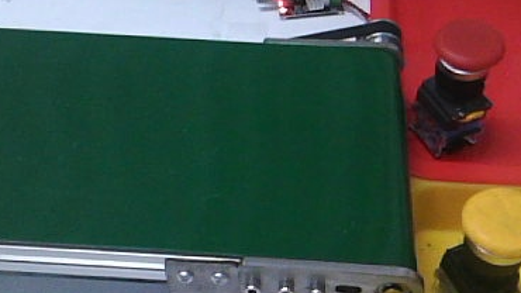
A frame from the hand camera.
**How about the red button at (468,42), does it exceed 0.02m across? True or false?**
true

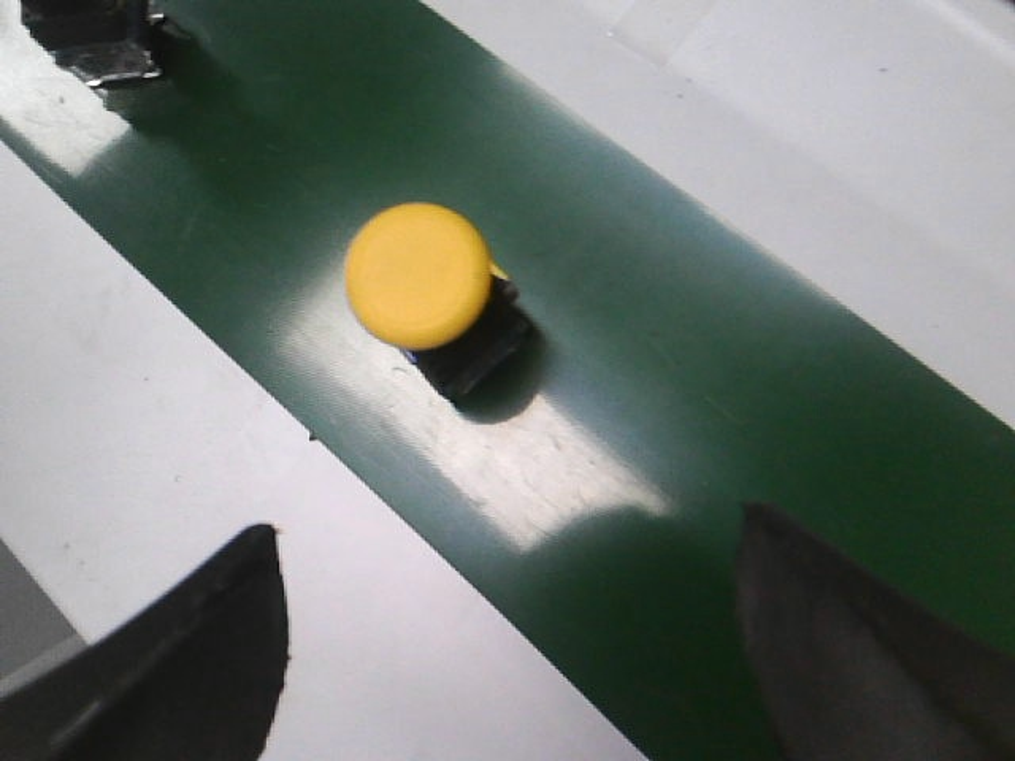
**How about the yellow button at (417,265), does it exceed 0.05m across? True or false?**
false

